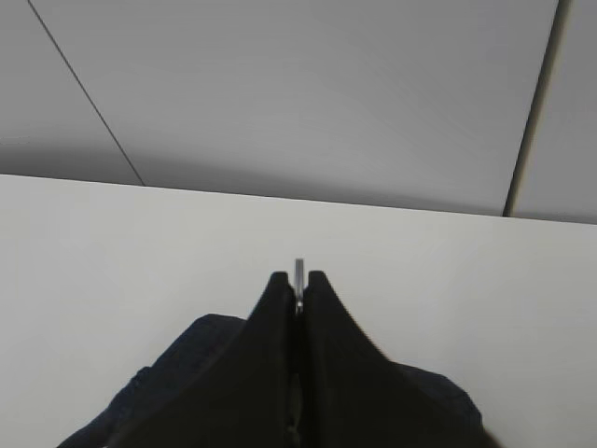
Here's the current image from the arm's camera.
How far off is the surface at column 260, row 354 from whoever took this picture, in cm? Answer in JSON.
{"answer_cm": 8.0}
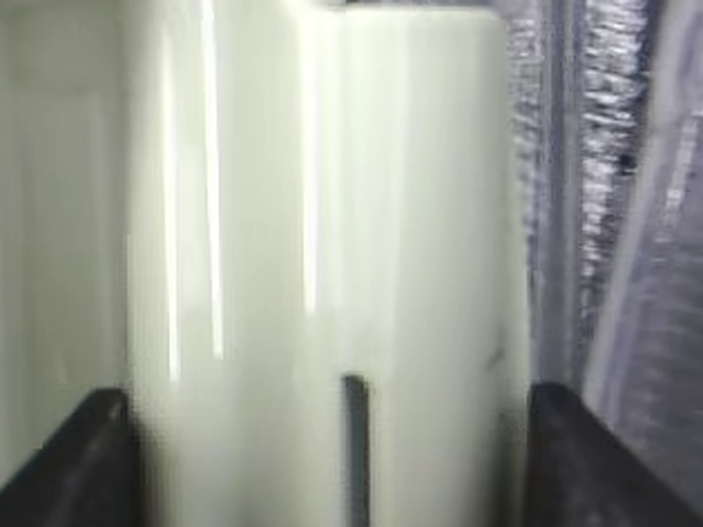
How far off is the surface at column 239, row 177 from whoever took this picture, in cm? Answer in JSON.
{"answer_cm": 9.2}
